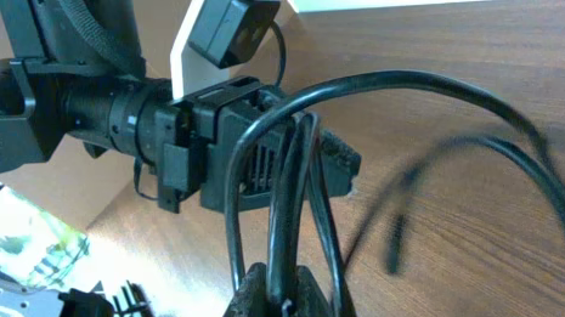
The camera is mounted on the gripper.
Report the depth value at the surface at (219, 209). 24 cm.
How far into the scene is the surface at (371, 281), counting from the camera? 44 cm.
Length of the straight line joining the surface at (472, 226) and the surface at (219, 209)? 30 cm.
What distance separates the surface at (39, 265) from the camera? 247 cm.
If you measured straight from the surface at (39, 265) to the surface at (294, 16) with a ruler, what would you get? 231 cm.
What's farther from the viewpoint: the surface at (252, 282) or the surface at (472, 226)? The surface at (472, 226).
